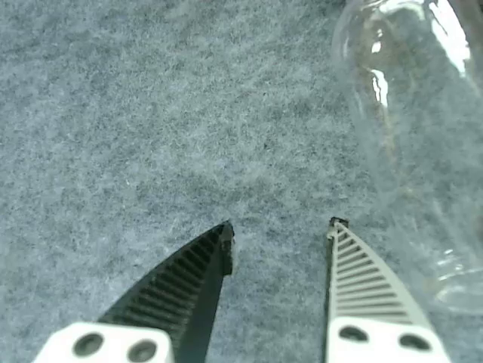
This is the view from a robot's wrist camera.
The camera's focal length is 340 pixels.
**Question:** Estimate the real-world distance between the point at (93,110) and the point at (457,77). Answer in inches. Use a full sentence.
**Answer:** distance from the point at (93,110) to the point at (457,77) is roughly 5.8 in

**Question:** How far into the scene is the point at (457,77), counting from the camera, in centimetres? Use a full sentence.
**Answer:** Seen from the camera, the point at (457,77) lies at a depth of 11.9 cm.

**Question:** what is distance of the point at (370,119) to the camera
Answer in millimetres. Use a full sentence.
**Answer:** The camera sees the point at (370,119) at a depth of 126 mm.

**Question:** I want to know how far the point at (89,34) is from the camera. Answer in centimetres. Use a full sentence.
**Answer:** In this image, the depth of the point at (89,34) is roughly 15.9 cm.

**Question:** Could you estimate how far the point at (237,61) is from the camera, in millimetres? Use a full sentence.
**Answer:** From where the picture was taken, the point at (237,61) is about 140 mm away.

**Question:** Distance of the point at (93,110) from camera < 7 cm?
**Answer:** no

